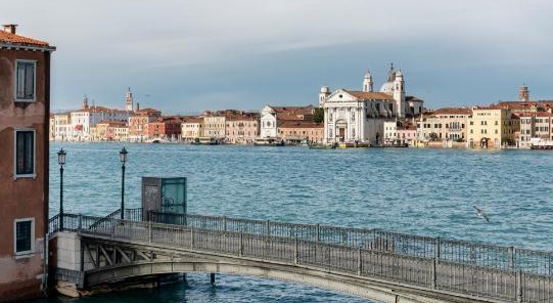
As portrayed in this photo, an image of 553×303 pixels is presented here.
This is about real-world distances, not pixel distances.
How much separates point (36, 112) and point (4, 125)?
54.1 inches

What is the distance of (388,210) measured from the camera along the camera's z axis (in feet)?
222

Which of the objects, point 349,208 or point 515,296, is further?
point 349,208

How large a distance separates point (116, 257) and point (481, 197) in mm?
58333

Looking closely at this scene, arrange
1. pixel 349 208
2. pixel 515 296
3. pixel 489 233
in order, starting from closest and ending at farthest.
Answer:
pixel 515 296 → pixel 489 233 → pixel 349 208

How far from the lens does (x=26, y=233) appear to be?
90.2 feet

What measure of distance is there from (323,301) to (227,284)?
13.9 ft

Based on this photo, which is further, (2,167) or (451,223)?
(451,223)

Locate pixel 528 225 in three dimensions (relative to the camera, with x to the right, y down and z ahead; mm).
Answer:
(17007, 4982, 58447)

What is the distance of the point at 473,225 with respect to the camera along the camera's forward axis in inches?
2297

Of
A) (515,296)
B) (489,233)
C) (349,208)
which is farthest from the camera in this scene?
(349,208)

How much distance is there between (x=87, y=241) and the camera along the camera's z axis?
90.9ft

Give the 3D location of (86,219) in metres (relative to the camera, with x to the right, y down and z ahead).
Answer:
(-6.69, 2.39, 29.83)

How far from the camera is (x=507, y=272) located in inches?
797

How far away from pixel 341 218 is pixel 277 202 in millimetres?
13031

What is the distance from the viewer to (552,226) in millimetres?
58069

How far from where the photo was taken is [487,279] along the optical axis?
20.7 m

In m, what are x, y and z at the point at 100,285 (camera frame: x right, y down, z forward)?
(-5.91, 4.48, 28.58)

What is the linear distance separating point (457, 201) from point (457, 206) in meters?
4.77

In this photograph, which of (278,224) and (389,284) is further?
(278,224)

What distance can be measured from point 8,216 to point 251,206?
141 ft

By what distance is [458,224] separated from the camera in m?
58.7

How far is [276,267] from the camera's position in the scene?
23.1 m
